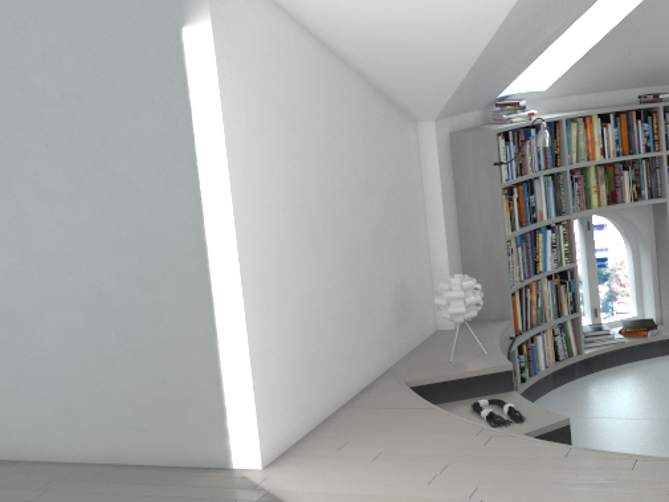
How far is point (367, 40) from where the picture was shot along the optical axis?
6656 millimetres

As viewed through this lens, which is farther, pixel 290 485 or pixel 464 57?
pixel 464 57

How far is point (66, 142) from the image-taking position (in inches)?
240

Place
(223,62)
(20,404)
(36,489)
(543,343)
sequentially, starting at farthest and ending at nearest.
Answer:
(543,343)
(20,404)
(36,489)
(223,62)

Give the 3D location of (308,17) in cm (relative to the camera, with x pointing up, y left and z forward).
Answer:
(128, 15, 640)

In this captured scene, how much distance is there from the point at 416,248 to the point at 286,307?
193 cm

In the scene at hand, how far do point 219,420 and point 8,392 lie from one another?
4.18ft

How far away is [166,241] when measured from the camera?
235 inches

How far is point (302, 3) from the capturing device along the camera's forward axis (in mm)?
6212

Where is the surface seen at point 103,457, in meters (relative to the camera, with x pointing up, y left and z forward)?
(-1.07, 1.19, 6.38)

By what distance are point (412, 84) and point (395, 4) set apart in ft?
4.02

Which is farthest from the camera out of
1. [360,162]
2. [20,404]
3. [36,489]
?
[360,162]

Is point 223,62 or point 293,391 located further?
point 293,391

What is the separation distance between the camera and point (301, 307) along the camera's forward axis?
642cm

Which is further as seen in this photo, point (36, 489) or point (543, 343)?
point (543, 343)

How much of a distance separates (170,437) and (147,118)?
1633mm

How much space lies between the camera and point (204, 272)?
591cm

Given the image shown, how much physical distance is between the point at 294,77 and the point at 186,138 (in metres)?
0.87

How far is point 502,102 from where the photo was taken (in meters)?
8.60

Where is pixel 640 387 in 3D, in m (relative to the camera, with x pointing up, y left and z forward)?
(-1.02, -2.29, 8.72)

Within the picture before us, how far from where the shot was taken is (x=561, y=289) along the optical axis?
29.6ft

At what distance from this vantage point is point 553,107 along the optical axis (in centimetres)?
920

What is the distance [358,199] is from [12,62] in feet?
7.04
